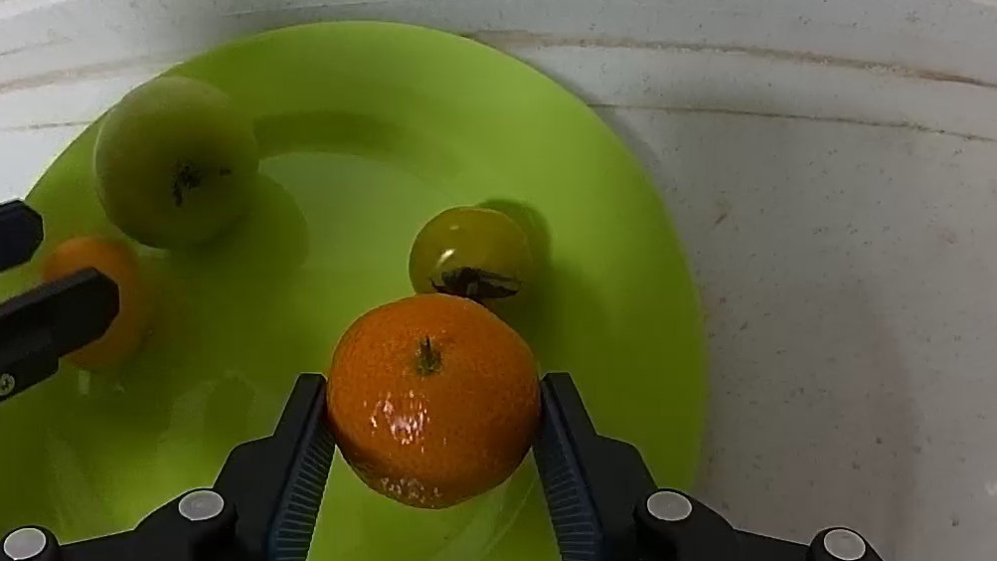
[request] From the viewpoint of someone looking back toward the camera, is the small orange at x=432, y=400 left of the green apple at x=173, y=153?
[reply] yes
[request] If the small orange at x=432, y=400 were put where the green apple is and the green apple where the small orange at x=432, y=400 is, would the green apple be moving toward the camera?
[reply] yes
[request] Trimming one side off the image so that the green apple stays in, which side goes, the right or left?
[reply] right
